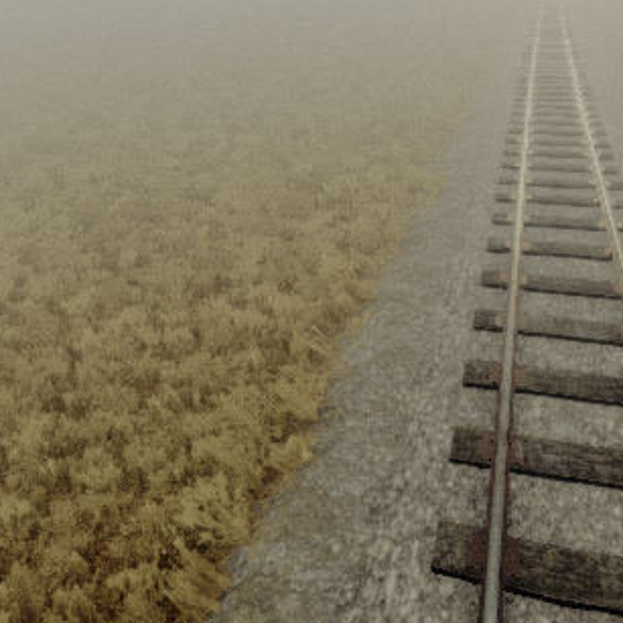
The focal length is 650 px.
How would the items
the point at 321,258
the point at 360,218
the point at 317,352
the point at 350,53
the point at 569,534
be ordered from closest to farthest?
the point at 569,534, the point at 317,352, the point at 321,258, the point at 360,218, the point at 350,53

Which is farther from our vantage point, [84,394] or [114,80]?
[114,80]

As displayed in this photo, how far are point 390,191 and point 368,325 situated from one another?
5.89m

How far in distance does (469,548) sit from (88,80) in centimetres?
2995

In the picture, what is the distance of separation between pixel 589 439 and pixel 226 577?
3.68 metres

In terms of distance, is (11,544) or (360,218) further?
(360,218)

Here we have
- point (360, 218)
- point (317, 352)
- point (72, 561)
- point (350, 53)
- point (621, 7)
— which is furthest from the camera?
point (621, 7)

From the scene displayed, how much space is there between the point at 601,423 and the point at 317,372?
11.6 feet

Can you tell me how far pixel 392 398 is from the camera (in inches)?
299

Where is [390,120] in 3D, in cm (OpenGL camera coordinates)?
(250, 603, -1951)

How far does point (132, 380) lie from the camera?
8.35 metres

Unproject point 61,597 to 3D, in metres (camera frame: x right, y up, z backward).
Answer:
(-2.08, -2.34, -6.04)

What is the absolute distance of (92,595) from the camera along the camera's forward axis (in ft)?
20.5

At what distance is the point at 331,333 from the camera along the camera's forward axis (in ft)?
31.6

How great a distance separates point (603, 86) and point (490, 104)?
207 inches

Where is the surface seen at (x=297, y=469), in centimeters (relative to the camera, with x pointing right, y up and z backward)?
(-12, -153, -688)

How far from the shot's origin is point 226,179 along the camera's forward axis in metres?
15.8

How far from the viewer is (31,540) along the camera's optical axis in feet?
21.8

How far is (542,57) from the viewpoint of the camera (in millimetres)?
27862

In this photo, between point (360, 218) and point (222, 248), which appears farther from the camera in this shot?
point (360, 218)

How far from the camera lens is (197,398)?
8.40 meters

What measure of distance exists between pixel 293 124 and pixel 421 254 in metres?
11.0

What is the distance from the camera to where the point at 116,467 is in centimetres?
777
